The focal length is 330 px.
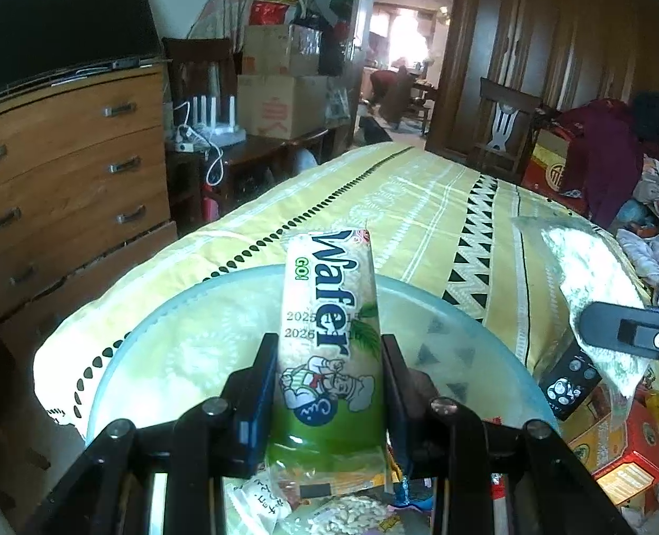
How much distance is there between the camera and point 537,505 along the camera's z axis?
42mm

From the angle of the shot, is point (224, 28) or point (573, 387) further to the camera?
point (224, 28)

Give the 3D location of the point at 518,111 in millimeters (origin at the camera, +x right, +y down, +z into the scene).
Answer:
(1171, -962, 1601)

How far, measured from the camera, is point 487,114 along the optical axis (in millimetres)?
1729

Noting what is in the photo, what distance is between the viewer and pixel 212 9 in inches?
45.77

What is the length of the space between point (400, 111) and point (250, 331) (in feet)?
13.704

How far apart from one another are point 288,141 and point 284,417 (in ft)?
5.126

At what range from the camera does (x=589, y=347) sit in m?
0.096

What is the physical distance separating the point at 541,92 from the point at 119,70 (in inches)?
86.50

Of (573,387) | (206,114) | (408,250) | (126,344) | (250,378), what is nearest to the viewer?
(250,378)

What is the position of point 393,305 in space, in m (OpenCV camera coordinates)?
(0.067, 0.040, 0.336)

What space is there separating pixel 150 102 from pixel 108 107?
160 millimetres

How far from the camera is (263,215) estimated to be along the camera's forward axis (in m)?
0.623

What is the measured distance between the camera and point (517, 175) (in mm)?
1646

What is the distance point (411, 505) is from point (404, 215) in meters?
0.617

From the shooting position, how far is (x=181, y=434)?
0.207ft

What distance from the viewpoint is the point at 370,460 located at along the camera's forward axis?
0.087 metres

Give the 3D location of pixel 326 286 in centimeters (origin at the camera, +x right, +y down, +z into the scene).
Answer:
(-0.1, 0.7, 11.7)

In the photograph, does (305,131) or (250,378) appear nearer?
(250,378)

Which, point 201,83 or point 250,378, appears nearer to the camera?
point 250,378

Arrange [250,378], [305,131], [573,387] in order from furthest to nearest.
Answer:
1. [305,131]
2. [573,387]
3. [250,378]

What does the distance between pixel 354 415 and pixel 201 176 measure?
4.343 ft

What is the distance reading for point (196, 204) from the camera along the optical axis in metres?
1.329
